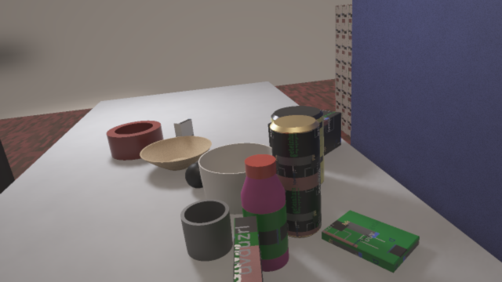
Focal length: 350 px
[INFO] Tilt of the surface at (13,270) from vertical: 90°
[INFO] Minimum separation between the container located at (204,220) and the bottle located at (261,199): 2.2 centimeters
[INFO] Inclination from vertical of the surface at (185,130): 1°
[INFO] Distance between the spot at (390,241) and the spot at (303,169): 11.7 centimeters
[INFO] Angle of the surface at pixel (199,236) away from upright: 1°
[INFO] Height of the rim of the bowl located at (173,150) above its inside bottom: 3.0 centimeters
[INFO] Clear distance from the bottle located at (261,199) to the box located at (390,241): 4.4 centimeters
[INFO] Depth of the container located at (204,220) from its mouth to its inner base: 4.3 centimeters
